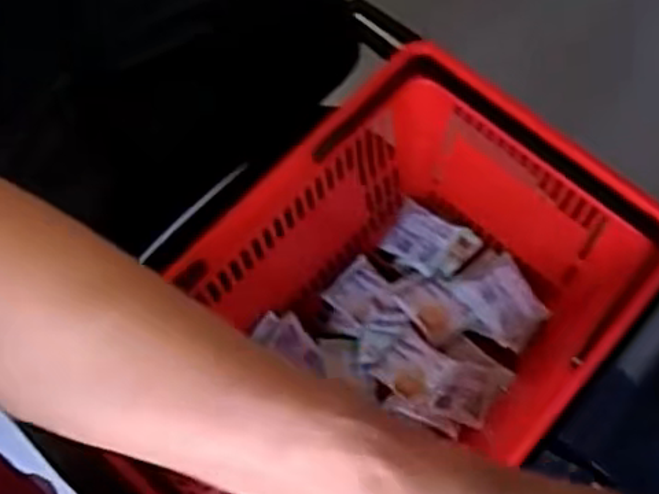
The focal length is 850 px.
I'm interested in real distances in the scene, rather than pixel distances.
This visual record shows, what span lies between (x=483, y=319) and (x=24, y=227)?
65.0 centimetres

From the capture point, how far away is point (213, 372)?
305mm

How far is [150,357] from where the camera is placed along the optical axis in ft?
1.008

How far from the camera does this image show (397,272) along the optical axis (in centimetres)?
97.7

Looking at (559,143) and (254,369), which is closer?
(254,369)

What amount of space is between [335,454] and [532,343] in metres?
0.679

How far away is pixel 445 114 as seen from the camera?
86.7cm

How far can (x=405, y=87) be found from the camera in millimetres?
832

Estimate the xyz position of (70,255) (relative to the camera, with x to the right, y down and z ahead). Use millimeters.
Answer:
(-100, 3, 336)

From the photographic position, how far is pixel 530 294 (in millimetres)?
920

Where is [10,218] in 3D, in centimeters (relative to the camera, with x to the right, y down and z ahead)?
(-12.6, -1.1, 34.1)

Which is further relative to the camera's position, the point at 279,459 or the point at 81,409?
the point at 81,409

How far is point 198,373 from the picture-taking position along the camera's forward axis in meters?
0.304

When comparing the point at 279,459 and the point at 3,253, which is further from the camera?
the point at 3,253

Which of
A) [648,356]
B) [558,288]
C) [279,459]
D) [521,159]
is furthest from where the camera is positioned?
[648,356]

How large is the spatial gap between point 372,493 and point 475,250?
27.94 inches

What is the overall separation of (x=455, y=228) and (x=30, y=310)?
69.4 cm

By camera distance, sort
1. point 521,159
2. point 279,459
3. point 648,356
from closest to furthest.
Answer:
point 279,459
point 521,159
point 648,356

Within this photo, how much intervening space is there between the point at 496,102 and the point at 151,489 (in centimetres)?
45.9

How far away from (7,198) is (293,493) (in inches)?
6.50

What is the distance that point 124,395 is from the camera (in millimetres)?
313

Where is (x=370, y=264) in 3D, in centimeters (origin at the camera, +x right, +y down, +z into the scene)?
(4.7, 1.9, 97.8)

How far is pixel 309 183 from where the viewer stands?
31.42 inches
